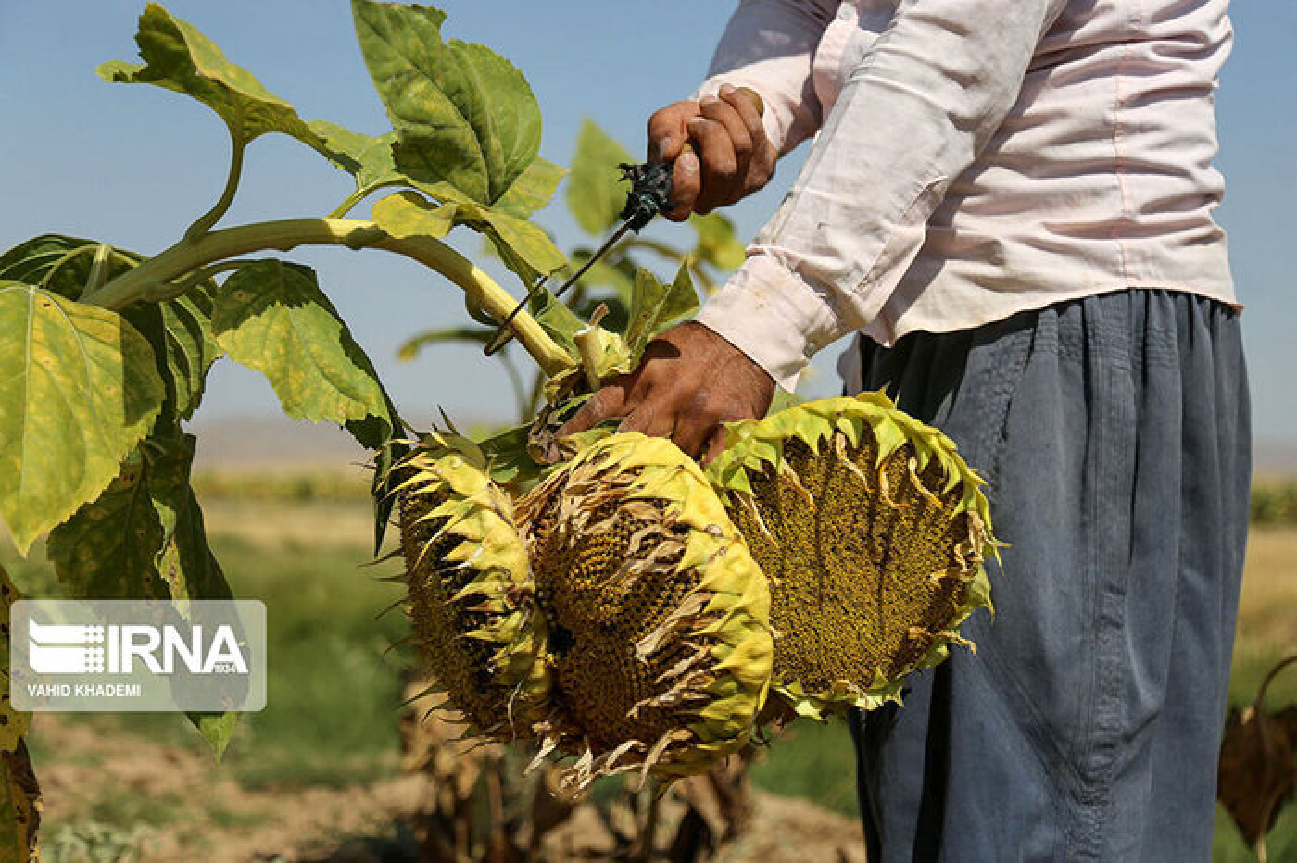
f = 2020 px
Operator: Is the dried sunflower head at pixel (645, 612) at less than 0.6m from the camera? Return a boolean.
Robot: false
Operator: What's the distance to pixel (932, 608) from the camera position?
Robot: approximately 1.34m
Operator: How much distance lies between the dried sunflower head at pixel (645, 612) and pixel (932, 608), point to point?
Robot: approximately 0.22m
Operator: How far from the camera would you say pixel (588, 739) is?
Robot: approximately 1.29m
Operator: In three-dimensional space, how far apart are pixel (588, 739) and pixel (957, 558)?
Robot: approximately 0.27m
